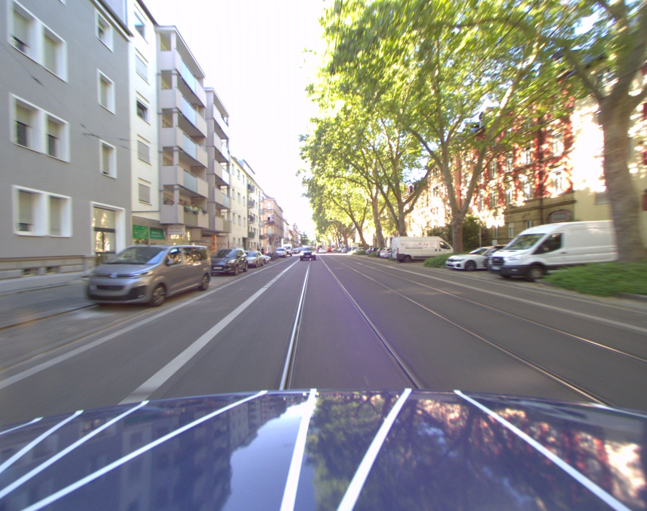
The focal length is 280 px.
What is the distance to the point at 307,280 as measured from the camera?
14020 millimetres

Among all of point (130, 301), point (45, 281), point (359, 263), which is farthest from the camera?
point (359, 263)

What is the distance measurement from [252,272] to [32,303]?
12.6 m

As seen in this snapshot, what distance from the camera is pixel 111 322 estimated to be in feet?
22.6

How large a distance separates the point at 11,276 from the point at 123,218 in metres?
6.51

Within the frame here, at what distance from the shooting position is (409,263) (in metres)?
25.2

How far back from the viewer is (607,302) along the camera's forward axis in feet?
27.1

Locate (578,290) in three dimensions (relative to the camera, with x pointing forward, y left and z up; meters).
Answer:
(9.27, -8.09, -1.09)

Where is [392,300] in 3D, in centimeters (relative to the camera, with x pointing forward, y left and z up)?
(848, -201, -132)

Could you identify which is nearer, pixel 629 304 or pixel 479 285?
pixel 629 304

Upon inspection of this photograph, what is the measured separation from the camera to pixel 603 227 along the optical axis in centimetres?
1170

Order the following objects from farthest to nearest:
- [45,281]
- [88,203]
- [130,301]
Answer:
1. [88,203]
2. [45,281]
3. [130,301]

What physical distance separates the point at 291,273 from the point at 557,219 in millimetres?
23792

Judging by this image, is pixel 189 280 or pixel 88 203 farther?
pixel 88 203

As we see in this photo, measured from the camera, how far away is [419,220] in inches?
2240

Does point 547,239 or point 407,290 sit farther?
point 547,239

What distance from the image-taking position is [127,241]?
15.9 m

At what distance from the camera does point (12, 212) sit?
31.6 ft

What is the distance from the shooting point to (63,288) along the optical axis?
1085cm

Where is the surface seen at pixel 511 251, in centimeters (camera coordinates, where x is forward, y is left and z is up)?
(1293, -840, 22)

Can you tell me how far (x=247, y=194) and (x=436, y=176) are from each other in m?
31.2

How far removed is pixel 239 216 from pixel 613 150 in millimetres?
38511

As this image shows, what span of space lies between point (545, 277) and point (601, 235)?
2.80 m
